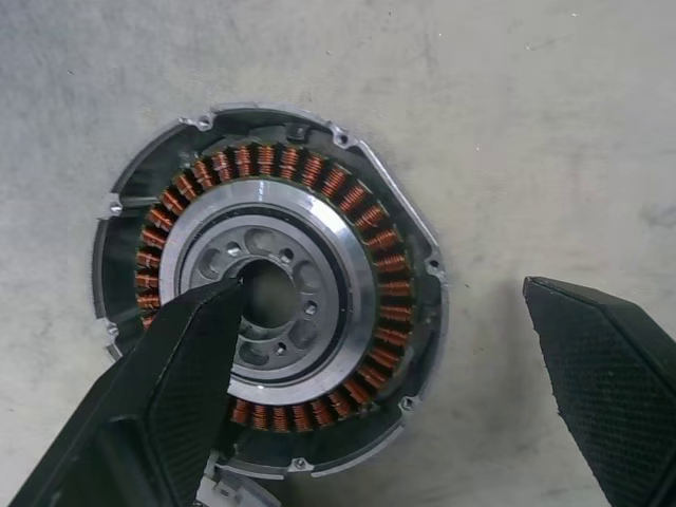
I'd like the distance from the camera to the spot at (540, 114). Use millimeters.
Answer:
97 millimeters
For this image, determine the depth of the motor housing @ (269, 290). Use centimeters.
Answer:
11.3 centimeters
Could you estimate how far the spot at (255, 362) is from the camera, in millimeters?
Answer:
108 millimeters
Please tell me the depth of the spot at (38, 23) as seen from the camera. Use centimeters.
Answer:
12.6 centimeters
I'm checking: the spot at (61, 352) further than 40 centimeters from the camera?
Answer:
no
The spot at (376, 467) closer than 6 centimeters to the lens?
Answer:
no
